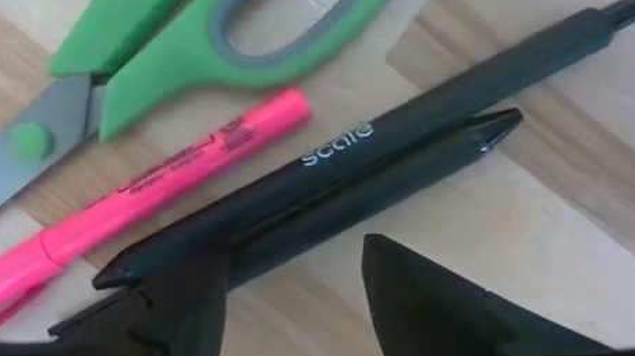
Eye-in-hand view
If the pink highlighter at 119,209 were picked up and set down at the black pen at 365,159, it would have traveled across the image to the right.
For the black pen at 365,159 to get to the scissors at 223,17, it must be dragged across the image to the left.
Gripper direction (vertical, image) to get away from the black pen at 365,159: down.
